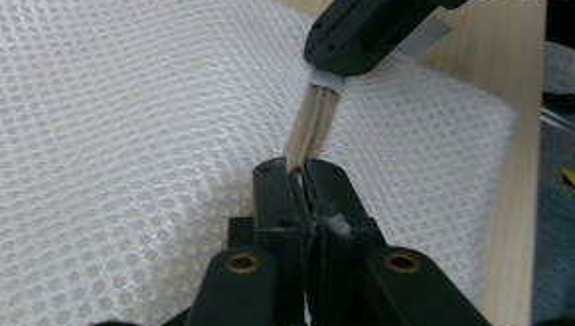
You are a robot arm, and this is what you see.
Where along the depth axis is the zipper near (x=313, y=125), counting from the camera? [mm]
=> around 156 mm
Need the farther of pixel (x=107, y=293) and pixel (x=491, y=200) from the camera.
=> pixel (x=491, y=200)
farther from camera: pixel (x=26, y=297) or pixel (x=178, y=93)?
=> pixel (x=178, y=93)
